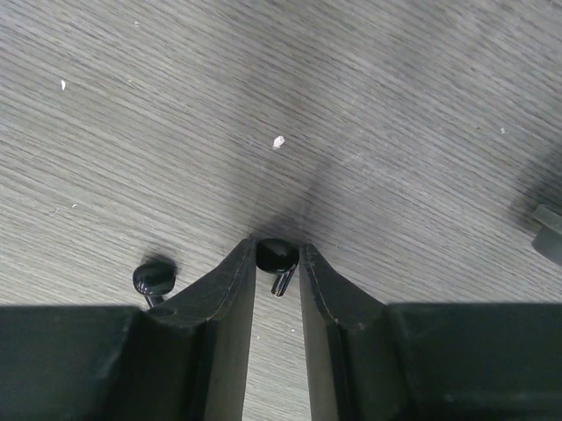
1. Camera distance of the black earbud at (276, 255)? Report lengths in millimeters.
roughly 145 mm
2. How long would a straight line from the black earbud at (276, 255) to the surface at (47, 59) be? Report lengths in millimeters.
roughly 110 mm
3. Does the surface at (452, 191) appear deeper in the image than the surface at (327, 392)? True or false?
true
